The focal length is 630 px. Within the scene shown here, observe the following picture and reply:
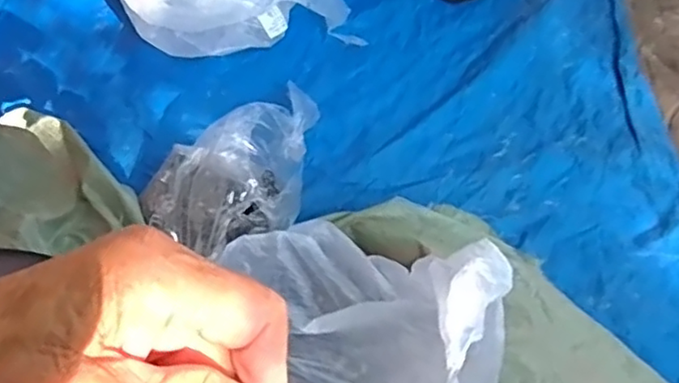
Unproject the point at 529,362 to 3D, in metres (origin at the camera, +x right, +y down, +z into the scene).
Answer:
(0.180, 0.163, 0.672)

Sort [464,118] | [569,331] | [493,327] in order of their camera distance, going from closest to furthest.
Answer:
[493,327], [569,331], [464,118]

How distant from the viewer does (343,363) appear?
0.630 m

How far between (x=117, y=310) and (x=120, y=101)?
91.1 cm

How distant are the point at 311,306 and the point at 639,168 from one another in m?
0.567

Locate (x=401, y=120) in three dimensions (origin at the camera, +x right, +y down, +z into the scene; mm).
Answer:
(94, -115, 1018)

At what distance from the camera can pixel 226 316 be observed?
17.9 cm

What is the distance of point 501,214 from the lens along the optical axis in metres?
0.936

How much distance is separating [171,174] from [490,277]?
0.474 metres

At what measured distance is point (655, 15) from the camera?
3.785 feet

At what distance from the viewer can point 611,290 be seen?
872 millimetres

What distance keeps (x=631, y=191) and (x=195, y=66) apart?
68.5 centimetres

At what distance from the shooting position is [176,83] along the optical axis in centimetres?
102.3

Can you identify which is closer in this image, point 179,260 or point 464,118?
point 179,260

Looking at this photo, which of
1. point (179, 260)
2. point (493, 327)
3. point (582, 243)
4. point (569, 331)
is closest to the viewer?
point (179, 260)

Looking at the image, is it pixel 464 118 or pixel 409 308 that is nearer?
pixel 409 308

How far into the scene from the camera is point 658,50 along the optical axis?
3.652 feet

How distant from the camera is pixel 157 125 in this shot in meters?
0.988

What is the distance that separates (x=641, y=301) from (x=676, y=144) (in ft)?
0.954

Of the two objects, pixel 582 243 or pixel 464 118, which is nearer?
pixel 582 243

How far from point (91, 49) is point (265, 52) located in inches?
12.47

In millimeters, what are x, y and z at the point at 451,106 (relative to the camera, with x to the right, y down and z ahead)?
(173, -137, 1026)

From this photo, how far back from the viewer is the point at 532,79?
3.501 feet
